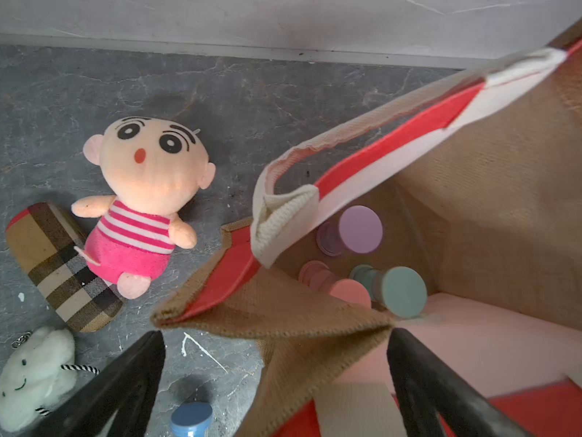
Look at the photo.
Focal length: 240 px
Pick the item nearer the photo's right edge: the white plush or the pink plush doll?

the pink plush doll

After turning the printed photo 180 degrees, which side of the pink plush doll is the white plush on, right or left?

right

